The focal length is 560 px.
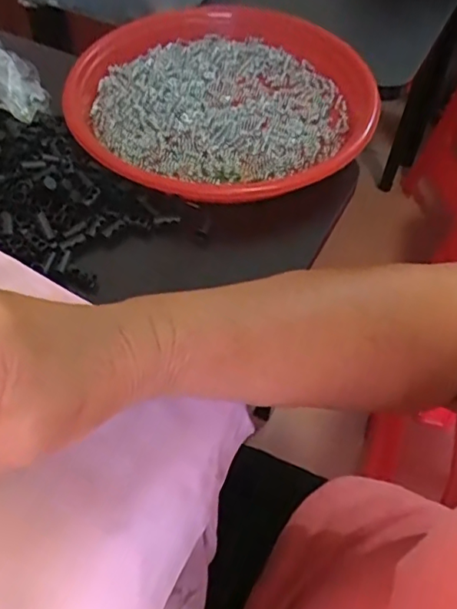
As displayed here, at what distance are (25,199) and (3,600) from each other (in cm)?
23.4

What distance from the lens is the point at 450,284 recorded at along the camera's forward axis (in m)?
0.324

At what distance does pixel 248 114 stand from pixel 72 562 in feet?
1.105

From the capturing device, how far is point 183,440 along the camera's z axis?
286 millimetres

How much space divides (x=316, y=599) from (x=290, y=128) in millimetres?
327

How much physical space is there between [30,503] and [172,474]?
6.7 cm

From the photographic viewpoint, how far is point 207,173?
1.327ft

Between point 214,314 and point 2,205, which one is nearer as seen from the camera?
point 214,314

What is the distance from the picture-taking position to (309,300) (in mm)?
295

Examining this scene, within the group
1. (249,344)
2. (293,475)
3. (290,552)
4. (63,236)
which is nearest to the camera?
(249,344)

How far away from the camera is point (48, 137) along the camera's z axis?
411 millimetres

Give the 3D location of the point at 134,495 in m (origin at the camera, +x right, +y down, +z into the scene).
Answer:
(-0.045, 0.091, 0.268)

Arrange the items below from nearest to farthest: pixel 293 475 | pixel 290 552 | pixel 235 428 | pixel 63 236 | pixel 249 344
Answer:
1. pixel 249 344
2. pixel 235 428
3. pixel 63 236
4. pixel 290 552
5. pixel 293 475

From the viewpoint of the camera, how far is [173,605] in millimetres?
363

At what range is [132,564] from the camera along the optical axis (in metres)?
0.261

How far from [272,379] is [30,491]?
125 mm

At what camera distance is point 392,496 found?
0.454 meters

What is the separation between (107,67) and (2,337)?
349mm

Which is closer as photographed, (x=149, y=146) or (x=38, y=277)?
(x=38, y=277)

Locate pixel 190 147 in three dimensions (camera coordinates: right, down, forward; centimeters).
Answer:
(-2.9, -11.8, 41.9)

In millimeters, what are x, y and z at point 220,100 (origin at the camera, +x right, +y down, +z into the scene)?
(-7, -164, 451)

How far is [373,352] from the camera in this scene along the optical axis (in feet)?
0.948

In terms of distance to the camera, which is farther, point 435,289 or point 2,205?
point 2,205
